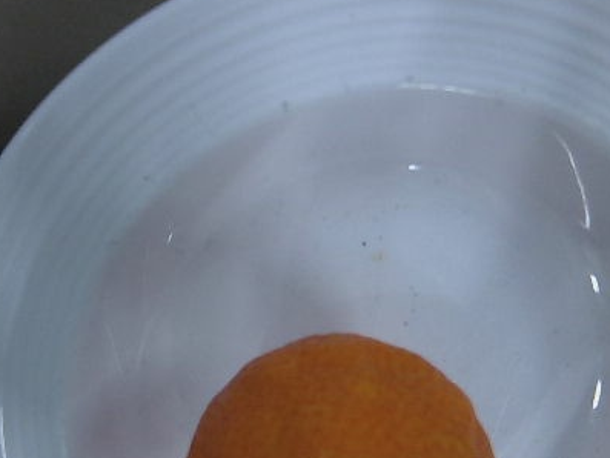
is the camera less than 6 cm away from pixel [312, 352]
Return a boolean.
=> False
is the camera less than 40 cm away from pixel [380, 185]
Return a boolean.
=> True
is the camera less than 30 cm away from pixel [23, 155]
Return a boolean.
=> True
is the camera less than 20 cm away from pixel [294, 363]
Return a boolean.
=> True
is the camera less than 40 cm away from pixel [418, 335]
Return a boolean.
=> True
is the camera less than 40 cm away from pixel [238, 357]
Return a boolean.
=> True
